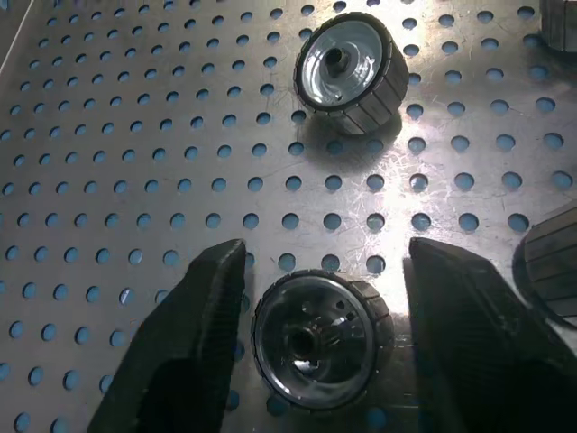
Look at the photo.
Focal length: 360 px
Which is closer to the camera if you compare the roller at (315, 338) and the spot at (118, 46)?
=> the roller at (315, 338)
